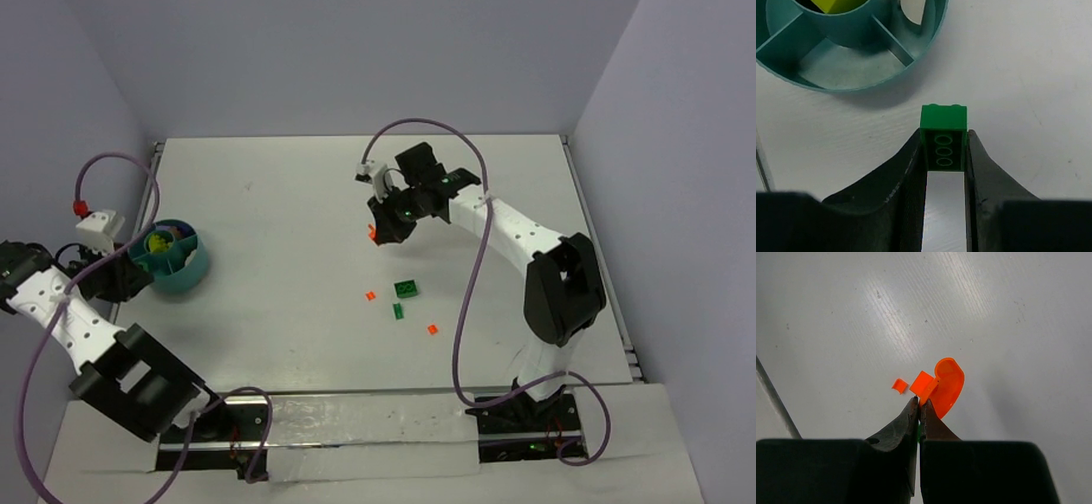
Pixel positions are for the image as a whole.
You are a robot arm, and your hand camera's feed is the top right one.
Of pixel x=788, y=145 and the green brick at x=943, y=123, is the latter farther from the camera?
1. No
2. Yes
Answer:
1
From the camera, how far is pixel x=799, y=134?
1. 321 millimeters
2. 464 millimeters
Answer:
1
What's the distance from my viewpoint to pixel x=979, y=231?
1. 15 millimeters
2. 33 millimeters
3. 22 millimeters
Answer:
2
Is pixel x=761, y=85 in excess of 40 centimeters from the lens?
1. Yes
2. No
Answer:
2
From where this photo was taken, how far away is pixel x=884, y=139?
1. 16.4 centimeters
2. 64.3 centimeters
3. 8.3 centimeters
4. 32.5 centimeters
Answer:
4
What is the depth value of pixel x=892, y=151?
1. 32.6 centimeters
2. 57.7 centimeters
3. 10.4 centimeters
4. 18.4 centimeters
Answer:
1
